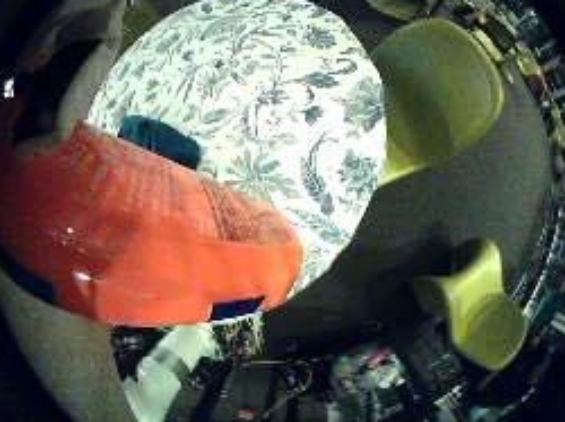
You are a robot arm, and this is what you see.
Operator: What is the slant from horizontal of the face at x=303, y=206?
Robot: 0°
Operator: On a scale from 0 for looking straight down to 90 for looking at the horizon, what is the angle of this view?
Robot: 7°
